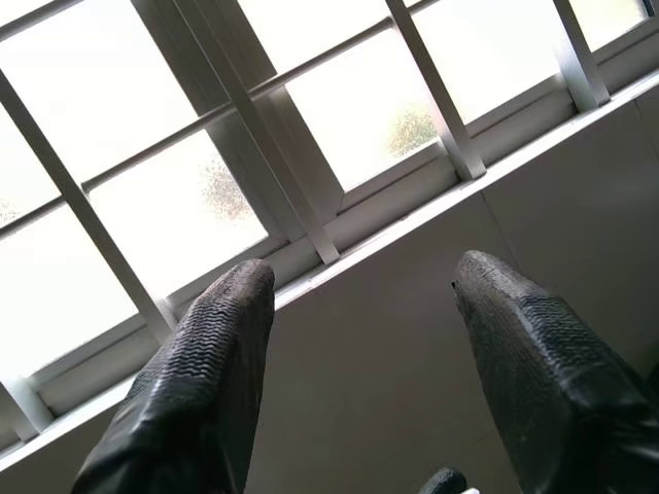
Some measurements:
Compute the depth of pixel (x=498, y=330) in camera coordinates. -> Approx. 7.7 centimeters.
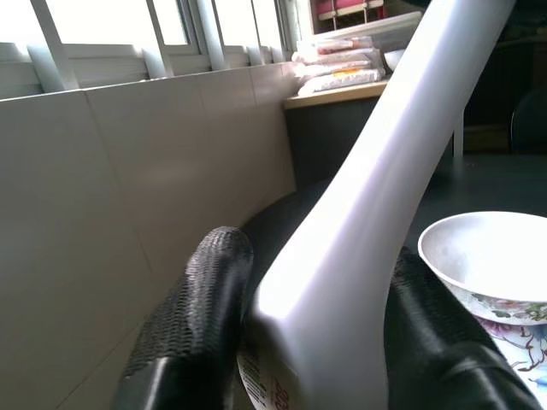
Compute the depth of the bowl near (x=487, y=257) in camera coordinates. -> Approx. 33.6 centimeters.
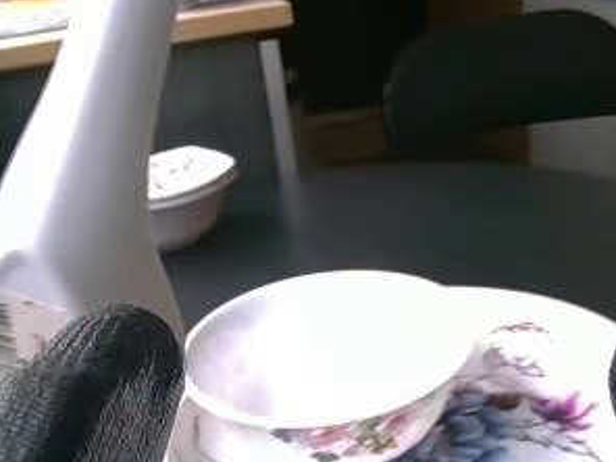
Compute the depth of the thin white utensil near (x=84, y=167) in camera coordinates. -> Approx. 13.8 centimeters.
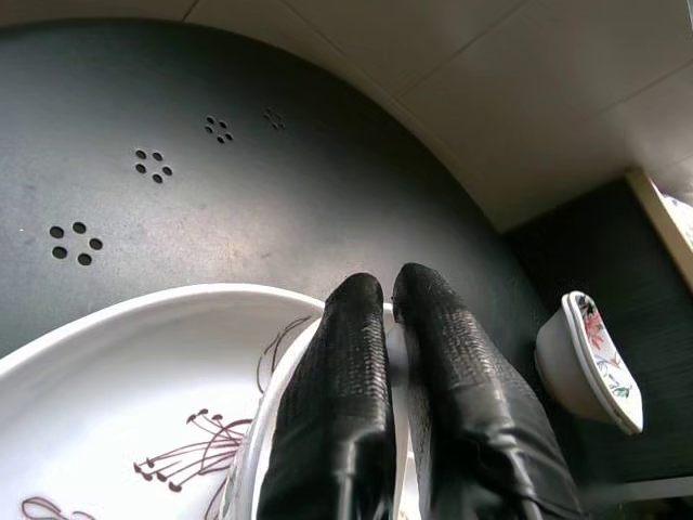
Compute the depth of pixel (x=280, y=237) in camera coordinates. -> Approx. 23.1 centimeters.
